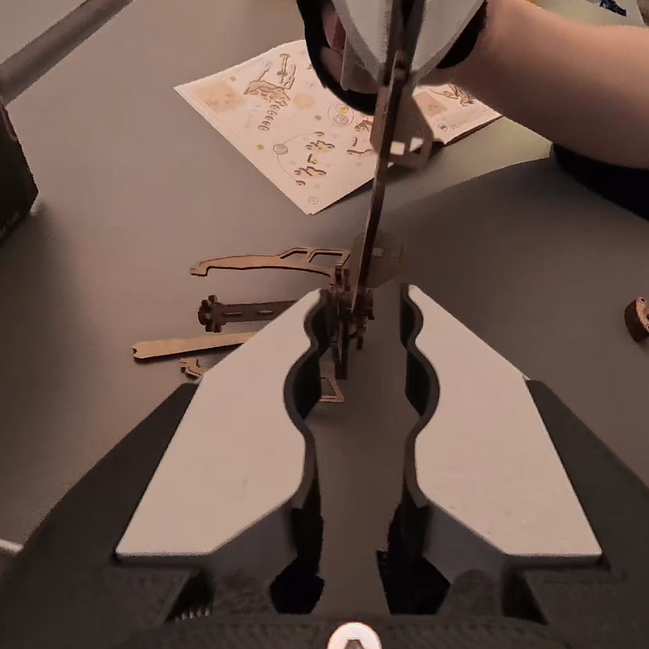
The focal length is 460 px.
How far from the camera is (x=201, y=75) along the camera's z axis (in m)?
0.351

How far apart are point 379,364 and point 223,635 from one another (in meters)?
0.198

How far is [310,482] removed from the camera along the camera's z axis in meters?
0.076

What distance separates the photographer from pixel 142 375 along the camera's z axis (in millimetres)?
220

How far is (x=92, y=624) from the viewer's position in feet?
0.194

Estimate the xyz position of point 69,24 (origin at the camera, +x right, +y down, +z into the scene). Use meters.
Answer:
(-0.178, -0.214, 0.354)

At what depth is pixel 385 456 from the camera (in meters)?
0.218

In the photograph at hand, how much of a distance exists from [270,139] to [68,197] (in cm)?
13.1

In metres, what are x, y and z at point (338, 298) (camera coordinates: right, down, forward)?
(0.006, -0.008, 0.155)

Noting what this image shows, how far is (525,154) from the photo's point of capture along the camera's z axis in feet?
1.265

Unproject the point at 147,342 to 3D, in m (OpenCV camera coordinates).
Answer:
(-0.081, 0.009, 0.225)

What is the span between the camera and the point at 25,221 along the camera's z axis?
0.255m

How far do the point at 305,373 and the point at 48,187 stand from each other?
237mm

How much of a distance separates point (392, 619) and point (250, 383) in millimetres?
55

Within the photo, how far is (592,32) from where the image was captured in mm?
306

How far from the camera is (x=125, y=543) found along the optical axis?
6.8 centimetres
